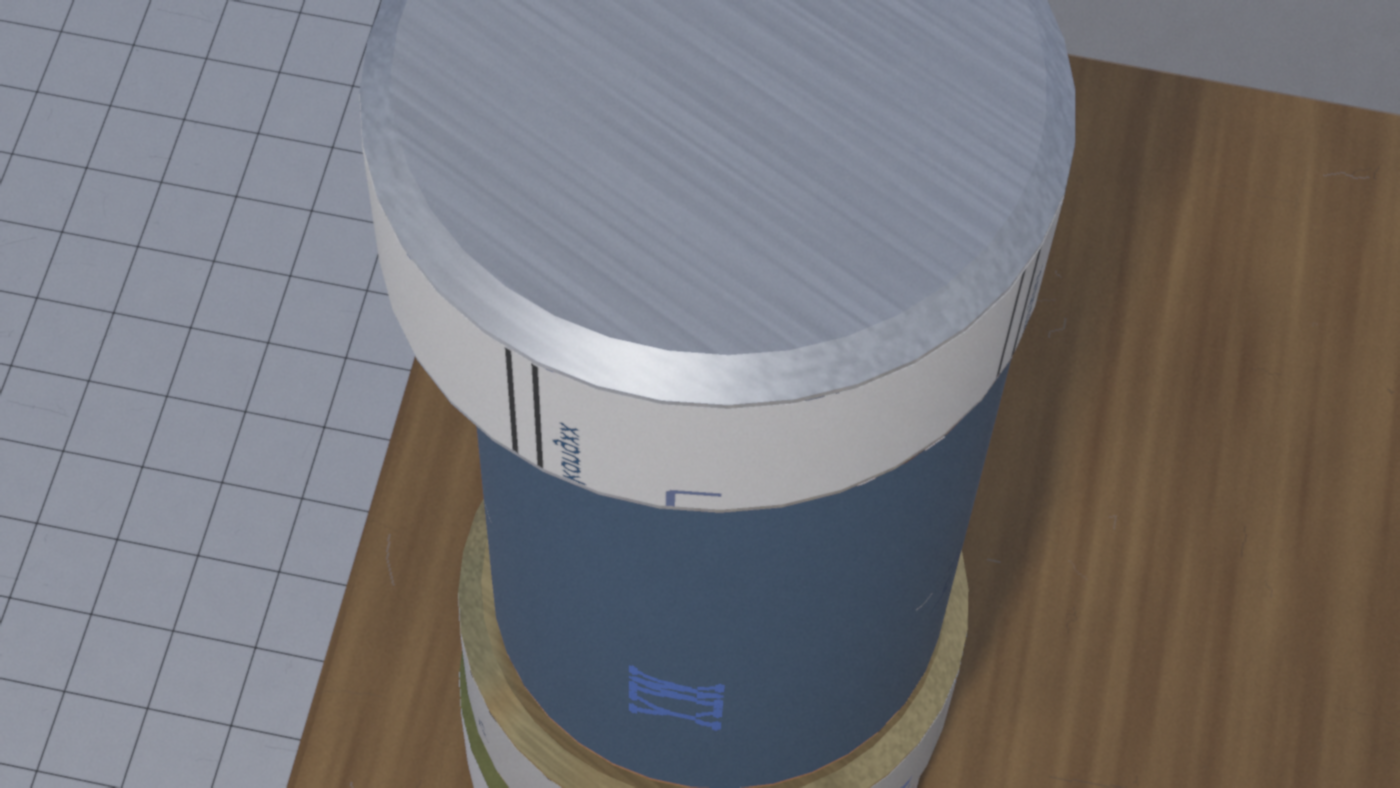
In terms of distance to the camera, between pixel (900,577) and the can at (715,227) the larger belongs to pixel (900,577).
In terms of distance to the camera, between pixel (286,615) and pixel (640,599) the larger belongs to pixel (286,615).
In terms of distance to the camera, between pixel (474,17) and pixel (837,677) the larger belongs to pixel (837,677).
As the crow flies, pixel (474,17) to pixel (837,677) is 122 millimeters.
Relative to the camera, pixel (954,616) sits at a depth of 442 millimeters.
